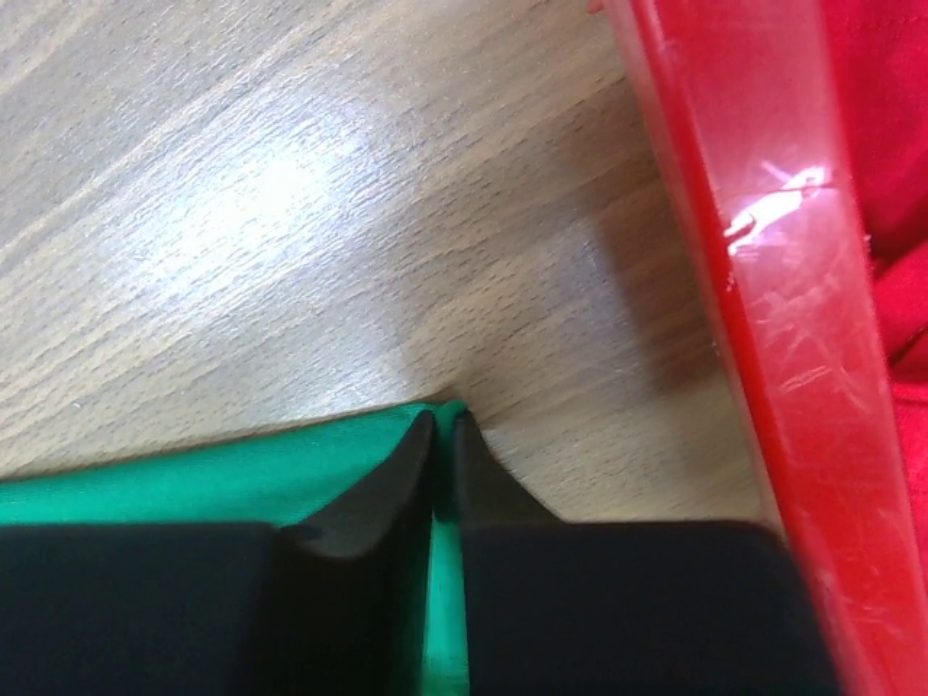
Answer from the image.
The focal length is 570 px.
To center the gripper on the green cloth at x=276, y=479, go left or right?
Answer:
Left.
